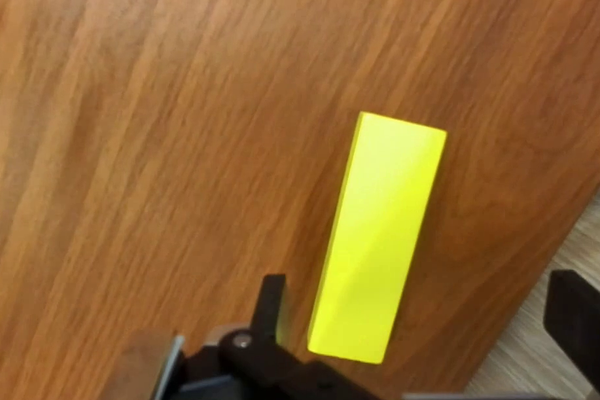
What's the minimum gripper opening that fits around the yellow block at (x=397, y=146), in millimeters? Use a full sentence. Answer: A gripper closing on the yellow block at (x=397, y=146) needs an opening of about 30 millimeters.
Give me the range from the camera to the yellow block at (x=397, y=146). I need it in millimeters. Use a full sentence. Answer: From the lens, the yellow block at (x=397, y=146) is about 160 millimeters away.
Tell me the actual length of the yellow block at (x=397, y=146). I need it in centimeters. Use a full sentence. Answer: At its longest, the yellow block at (x=397, y=146) measures roughly 8.9 centimeters.
